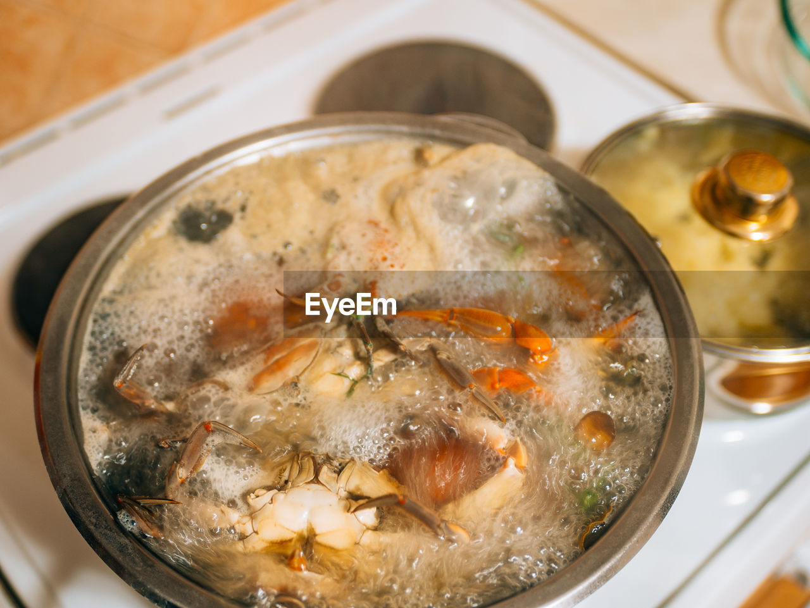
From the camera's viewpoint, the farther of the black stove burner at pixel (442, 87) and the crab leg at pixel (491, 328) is the black stove burner.
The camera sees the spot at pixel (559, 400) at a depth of 35 cm.
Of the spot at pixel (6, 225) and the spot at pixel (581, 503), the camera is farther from the spot at pixel (6, 225).
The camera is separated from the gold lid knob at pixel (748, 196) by 41 cm.
